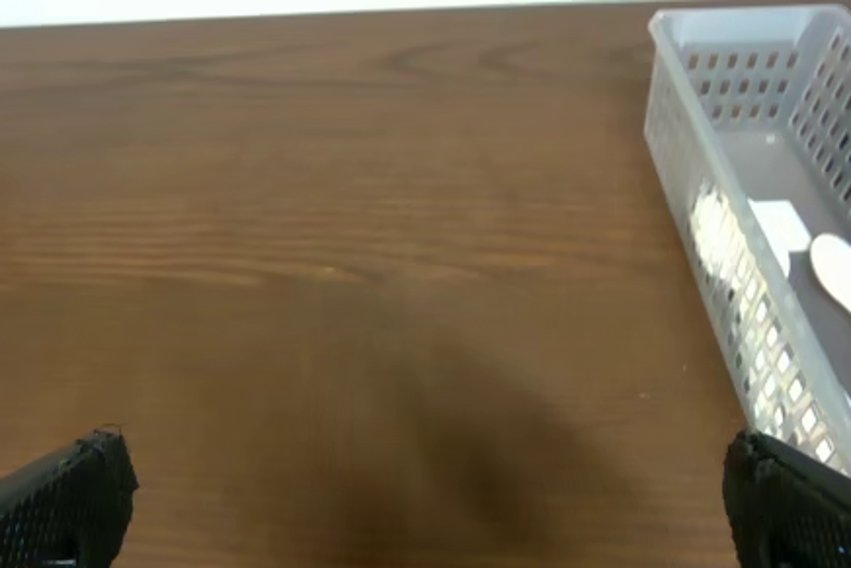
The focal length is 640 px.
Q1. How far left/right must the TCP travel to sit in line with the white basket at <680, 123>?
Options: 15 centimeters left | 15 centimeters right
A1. 15 centimeters right

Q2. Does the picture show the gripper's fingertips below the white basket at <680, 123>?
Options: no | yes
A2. yes

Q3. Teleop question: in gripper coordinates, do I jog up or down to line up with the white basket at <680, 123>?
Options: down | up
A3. down

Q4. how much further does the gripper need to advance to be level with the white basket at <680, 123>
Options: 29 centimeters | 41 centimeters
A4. 29 centimeters

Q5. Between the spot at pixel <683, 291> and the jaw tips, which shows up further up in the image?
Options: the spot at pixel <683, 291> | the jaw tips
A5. the spot at pixel <683, 291>

